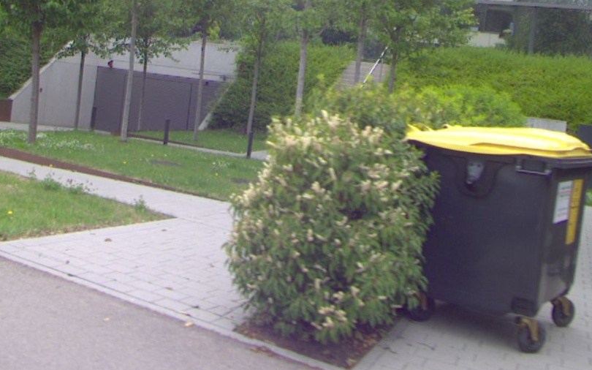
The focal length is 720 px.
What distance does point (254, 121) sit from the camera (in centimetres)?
2067

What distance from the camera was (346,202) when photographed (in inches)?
158

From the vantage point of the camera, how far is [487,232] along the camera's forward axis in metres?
4.67

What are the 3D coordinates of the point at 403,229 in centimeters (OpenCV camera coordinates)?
(60, 23, 420)

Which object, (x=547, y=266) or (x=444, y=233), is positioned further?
(x=444, y=233)

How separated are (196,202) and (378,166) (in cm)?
504

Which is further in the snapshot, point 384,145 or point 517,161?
point 517,161

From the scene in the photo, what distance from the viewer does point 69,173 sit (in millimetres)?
10413

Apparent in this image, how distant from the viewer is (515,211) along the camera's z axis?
4.58m

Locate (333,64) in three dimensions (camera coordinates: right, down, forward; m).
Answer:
(1.17, -3.69, 22.82)

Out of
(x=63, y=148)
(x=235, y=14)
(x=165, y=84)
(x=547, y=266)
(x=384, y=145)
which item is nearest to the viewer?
(x=384, y=145)

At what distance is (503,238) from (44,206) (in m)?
4.58

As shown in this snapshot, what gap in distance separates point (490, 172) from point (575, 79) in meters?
16.6

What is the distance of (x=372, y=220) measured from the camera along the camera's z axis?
4.27 meters

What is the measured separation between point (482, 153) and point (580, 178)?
2.74 feet

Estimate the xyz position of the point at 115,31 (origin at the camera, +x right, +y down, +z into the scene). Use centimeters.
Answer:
(-453, -371, 1757)

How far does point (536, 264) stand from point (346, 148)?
1.43 metres

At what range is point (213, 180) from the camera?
10749 mm

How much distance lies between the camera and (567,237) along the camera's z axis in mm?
4811

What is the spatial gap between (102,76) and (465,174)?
80.6ft

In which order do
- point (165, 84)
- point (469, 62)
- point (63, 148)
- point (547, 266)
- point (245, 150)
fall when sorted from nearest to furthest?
point (547, 266) → point (63, 148) → point (245, 150) → point (469, 62) → point (165, 84)

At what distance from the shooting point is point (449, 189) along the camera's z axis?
4795 millimetres

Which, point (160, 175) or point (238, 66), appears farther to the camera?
point (238, 66)
